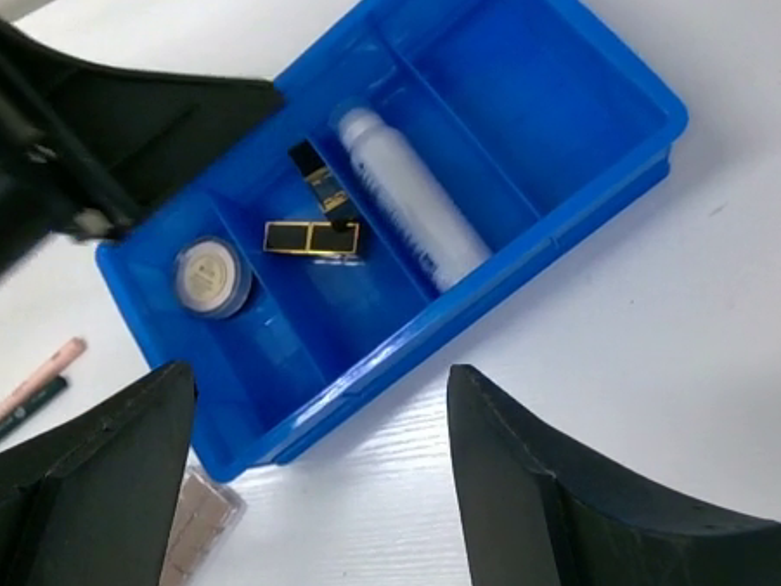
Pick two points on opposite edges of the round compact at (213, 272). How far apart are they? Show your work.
Physical size ≈ 6.0 cm
Edges: (213, 238), (213, 318)
Apparent size = 318 − 238 = 80 px
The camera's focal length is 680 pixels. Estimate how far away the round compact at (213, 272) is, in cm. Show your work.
Depth = focal length × physical size / apparent size = 680 × 6.0 / 80 = 51.0 cm
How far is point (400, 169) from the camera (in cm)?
45.1
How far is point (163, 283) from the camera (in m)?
0.51
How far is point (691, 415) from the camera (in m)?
0.40
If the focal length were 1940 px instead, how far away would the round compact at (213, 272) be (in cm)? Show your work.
Depth = focal length × physical size / apparent size = 1940 × 6.0 / 80 = 145.5 cm
